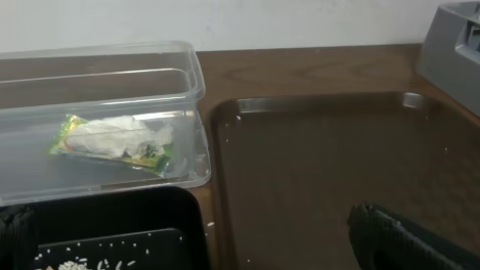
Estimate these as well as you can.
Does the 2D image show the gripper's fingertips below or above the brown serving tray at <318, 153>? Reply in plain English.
The gripper's fingertips appear below the brown serving tray at <318, 153> in the 2D image.
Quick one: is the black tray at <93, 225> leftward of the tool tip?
yes
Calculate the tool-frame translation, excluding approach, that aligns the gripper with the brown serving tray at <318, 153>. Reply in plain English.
It's 13.8 centimeters right and 13.4 centimeters down.
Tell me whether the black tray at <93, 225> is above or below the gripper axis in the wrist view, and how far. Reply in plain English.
Just 14.0 centimeters down.
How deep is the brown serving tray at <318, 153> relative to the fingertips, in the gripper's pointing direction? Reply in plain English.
Estimated 22.7 centimeters.
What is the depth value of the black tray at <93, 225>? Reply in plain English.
The depth is 27.5 centimeters.
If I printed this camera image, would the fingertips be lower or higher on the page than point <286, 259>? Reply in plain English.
The fingertips are higher in the camera image.
